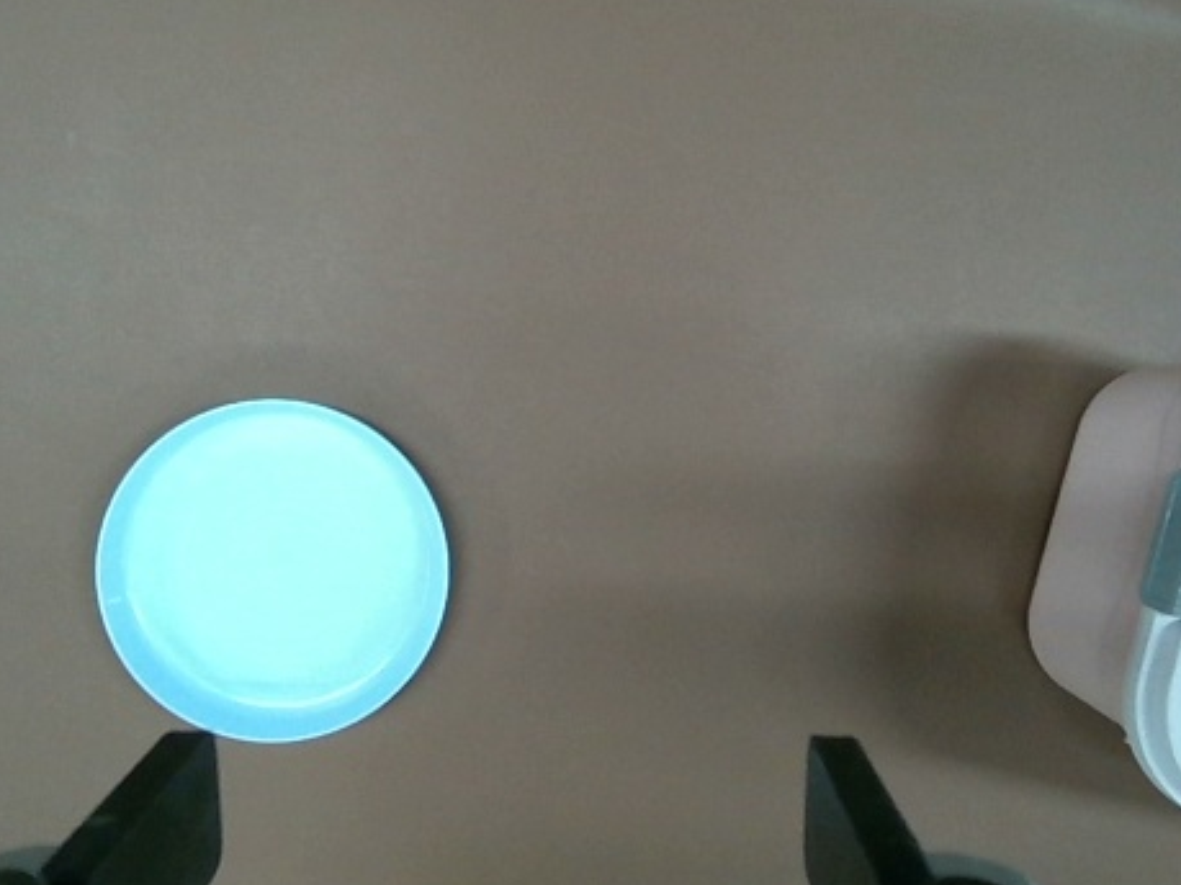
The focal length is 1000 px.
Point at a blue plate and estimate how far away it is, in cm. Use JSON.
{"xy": [271, 546], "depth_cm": 54.7}
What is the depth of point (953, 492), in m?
0.583
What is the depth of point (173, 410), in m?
0.543
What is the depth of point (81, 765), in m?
0.546
